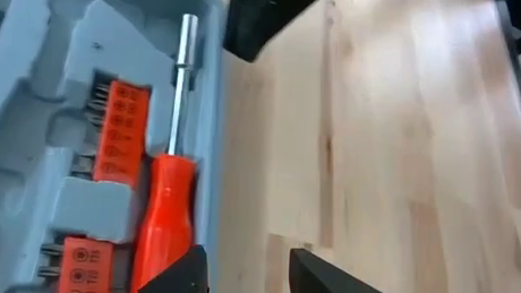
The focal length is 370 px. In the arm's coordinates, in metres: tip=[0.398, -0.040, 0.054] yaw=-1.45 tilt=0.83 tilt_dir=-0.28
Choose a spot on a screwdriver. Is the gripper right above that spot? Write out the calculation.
Screwdriver: at (167, 229)
Where the gripper would land: (183, 291)
Gap right in the image ≈ -0.015 m
Gap up in the image ≈ 0.020 m
Image right, in the arm's axes = (cos(yaw), sin(yaw)) = (cos(-1.45), sin(-1.45)) = (0.121, -0.993)
Image up, in the arm's axes = (-sin(yaw), cos(yaw)) = (0.993, 0.121)
Move = gap right × image right + gap up × image up = -0.015 × (0.121, -0.993) + 0.020 × (0.993, 0.121) = (0.018, 0.017) m
Target = tip + move = (0.398, -0.040) + (0.018, 0.017) = (0.416, -0.023) m
Distance to move = √(0.018² + 0.017²) = 0.025 m
Lined up (within 0.02 m)? 0.025 ≥ 0.02, so no
